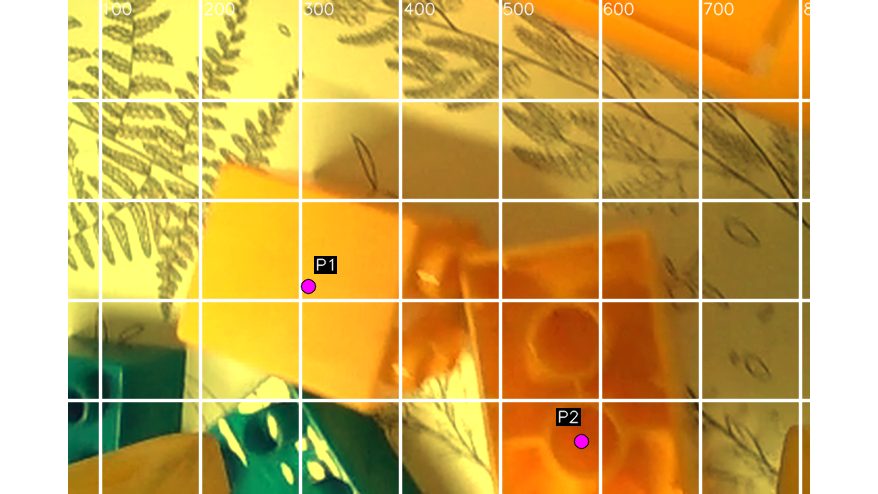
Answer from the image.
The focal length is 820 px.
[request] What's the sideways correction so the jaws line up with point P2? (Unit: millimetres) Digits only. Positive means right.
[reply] 13
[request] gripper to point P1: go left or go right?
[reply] left
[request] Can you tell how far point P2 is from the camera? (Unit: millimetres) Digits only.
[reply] 131
